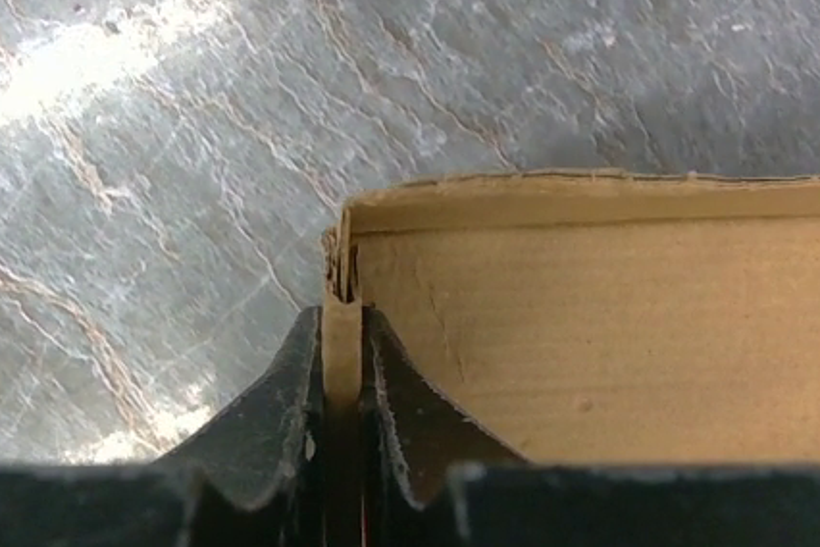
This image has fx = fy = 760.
<question>Would you say the cardboard box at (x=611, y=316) is less than 10cm from the gripper's fingertips? Yes or no?</question>
<answer>yes</answer>
